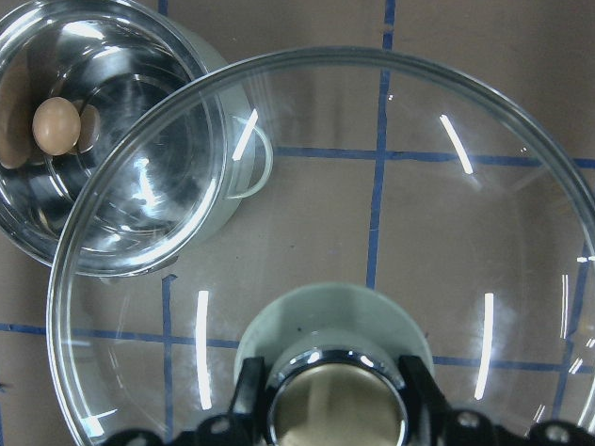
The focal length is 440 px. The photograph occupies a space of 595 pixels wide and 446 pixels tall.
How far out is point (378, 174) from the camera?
0.489m

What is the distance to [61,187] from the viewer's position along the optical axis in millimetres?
459

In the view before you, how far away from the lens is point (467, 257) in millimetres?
497

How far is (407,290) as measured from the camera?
0.510 metres

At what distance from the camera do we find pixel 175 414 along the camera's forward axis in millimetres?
565

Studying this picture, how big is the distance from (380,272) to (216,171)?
0.782 feet

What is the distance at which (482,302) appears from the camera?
50.5 centimetres

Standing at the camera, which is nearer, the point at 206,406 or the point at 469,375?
the point at 469,375

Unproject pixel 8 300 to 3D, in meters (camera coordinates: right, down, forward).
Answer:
(-0.367, 0.099, 0.555)

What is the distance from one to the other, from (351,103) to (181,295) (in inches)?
11.92

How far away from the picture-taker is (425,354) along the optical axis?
0.512 feet

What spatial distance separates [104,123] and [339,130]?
0.252 m

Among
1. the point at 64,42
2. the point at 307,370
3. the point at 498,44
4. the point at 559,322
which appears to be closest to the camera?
the point at 307,370

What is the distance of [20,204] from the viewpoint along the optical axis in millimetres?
408

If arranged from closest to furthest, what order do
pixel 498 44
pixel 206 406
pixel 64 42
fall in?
pixel 64 42 < pixel 498 44 < pixel 206 406

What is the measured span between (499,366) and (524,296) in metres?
0.090

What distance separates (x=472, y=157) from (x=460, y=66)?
97 millimetres

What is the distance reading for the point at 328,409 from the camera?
0.131 meters

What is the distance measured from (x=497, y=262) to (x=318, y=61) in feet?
1.278

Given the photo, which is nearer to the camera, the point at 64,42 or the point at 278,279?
the point at 64,42

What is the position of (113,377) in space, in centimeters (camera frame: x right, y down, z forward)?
(-23.3, 19.6, 55.4)

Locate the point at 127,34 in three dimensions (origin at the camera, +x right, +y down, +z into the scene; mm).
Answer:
(-157, -175, 406)
